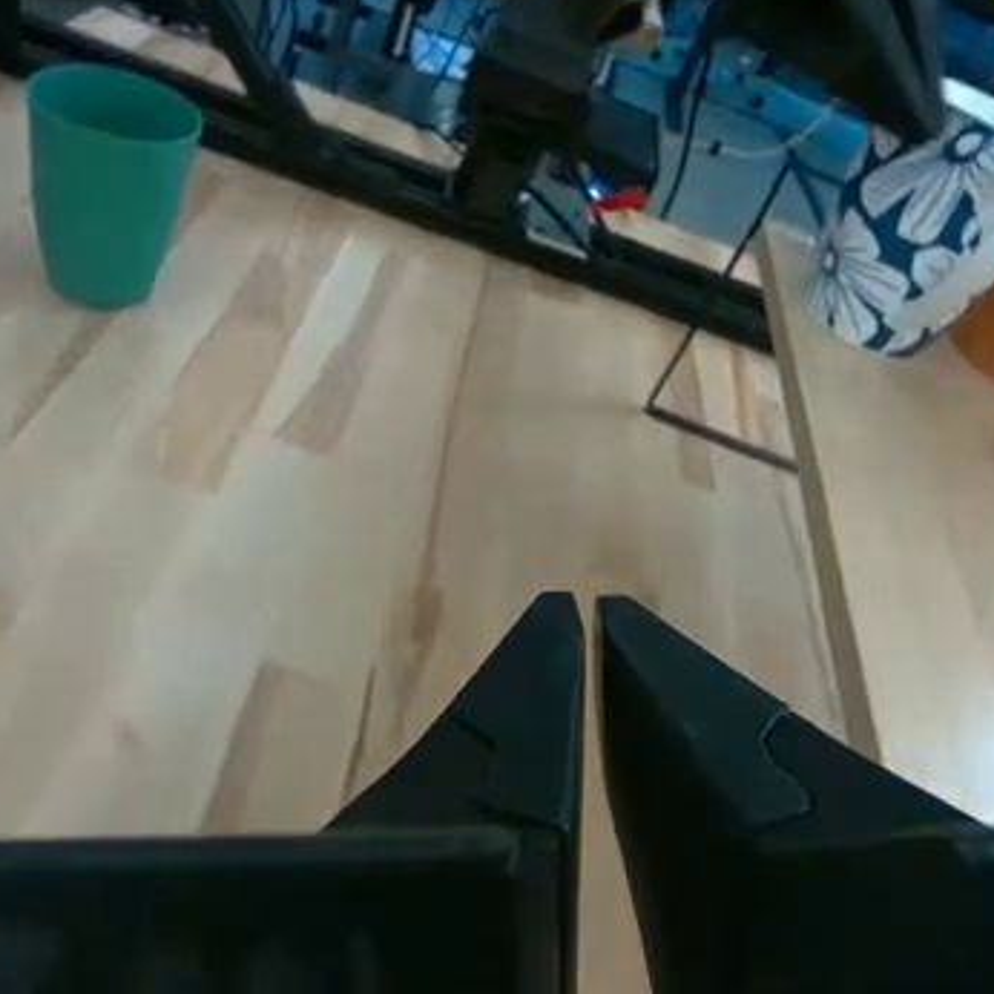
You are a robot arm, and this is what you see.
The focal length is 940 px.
true length of the dark green cup	118mm.
the dark green cup width, estimated	70mm.
the blue mug vs the dark green cup nearer	The blue mug.
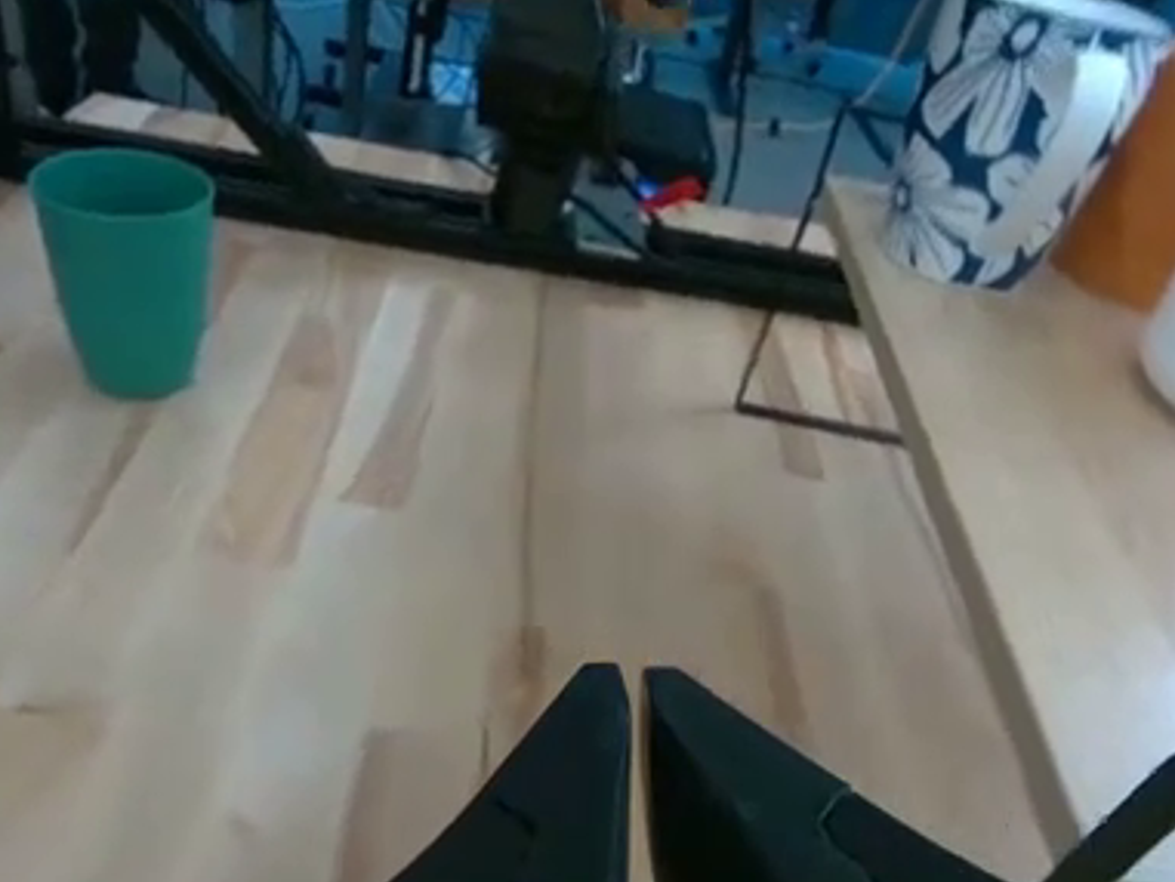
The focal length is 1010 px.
the blue mug vs the dark green cup nearer	The blue mug.
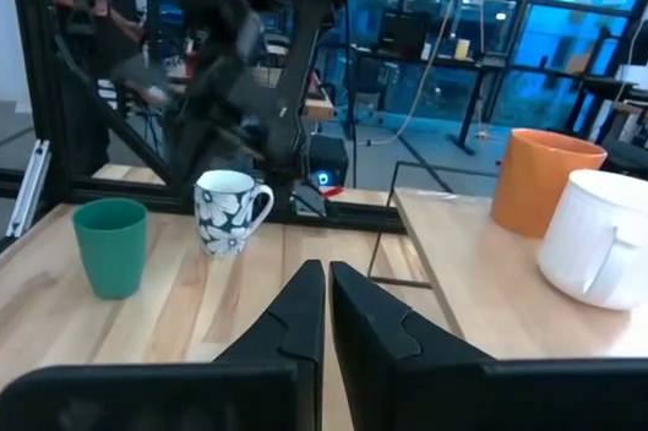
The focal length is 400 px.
the dark green cup vs the orange mug located at 548,154 nearer	The orange mug.
